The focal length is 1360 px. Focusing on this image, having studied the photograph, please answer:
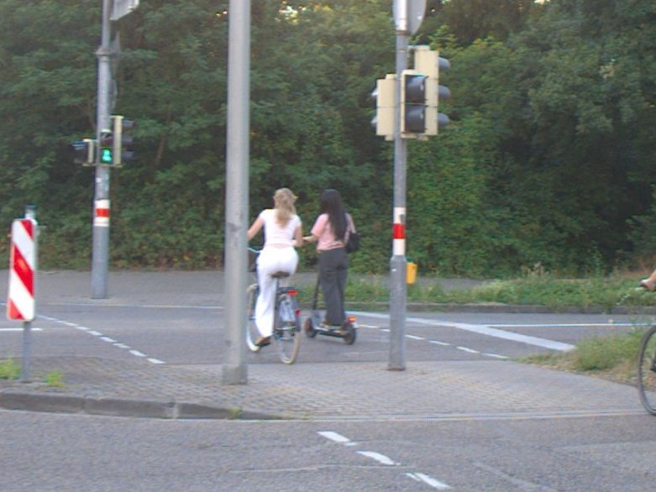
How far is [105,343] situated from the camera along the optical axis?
15316 millimetres

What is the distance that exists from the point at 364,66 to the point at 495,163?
6055 millimetres

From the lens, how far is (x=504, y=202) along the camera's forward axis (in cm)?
3522

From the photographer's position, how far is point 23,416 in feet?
32.2

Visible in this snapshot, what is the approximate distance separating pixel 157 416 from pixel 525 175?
25227 mm

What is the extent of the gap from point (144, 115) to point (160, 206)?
2036mm

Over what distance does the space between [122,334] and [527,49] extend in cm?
1975

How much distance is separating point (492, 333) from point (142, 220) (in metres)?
15.1

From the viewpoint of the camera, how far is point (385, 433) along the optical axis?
9.51 metres

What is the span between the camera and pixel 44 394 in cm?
1026

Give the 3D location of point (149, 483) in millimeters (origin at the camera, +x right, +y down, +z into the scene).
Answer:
(-1004, 1266, 7669)

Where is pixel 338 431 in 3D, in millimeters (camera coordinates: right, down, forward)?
(75, 1231, 9449)

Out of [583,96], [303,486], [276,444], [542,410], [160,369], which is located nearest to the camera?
[303,486]

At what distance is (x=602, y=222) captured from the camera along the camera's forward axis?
35.0m

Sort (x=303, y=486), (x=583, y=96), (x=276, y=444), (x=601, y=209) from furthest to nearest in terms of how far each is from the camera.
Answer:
(x=601, y=209) > (x=583, y=96) > (x=276, y=444) > (x=303, y=486)

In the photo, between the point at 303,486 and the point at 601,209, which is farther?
the point at 601,209

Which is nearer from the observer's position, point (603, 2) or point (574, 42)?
point (574, 42)

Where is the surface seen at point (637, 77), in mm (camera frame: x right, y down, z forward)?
(6671, -3450, 29009)

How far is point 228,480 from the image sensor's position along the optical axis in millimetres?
7804

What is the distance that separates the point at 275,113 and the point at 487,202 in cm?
684

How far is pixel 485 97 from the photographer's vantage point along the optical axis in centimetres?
3259

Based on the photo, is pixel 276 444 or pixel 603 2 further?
pixel 603 2

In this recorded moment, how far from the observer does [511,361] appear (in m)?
14.7
